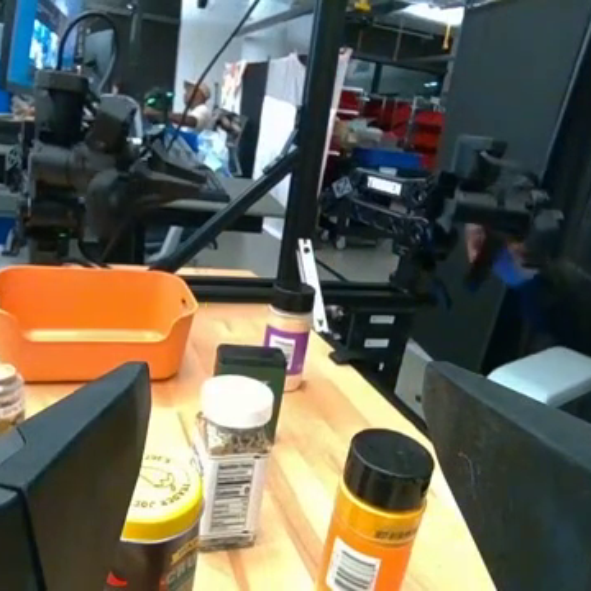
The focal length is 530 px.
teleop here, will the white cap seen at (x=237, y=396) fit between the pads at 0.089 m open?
Yes.

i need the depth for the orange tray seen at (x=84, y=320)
It's roughly 64.1 cm from the lens.

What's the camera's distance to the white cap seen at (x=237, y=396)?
The camera is 32.0 cm from the white cap seen at (x=237, y=396).

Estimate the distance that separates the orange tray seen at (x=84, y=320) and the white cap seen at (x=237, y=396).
Looks like 37.1 cm.

